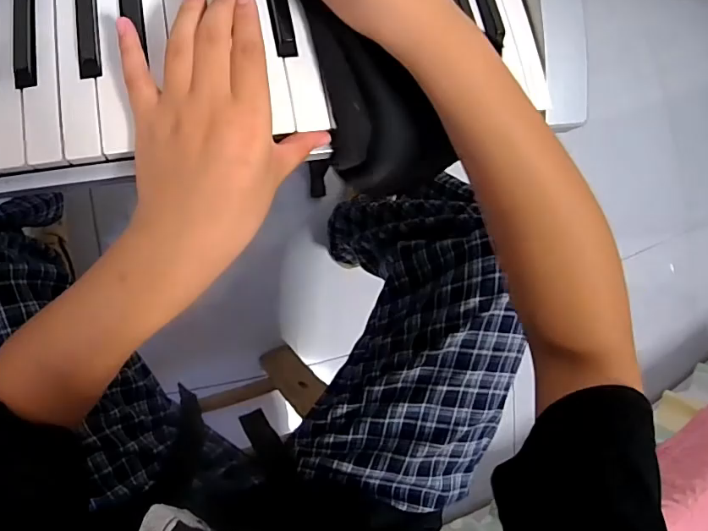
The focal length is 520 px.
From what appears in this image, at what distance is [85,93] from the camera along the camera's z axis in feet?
0.843

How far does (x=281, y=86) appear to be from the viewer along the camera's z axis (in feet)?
0.974

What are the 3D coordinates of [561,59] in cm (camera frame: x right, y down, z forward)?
(17.7, -15.3, 37.2)

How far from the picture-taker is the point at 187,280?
0.867 ft

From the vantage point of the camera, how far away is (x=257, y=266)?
93.3 cm

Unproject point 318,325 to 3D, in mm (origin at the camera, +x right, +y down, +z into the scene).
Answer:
(-62, 110, 947)

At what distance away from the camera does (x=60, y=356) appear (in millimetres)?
271

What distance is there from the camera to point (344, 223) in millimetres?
860

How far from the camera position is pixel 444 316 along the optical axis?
0.519 metres

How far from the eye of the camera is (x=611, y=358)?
283 millimetres

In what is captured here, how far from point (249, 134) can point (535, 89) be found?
0.795 ft

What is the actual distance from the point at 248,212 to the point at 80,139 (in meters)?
0.109

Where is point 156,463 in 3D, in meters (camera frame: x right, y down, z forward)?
(-0.179, 0.200, 0.454)

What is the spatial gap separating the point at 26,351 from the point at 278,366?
24.22 inches

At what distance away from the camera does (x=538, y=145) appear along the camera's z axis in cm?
27.2
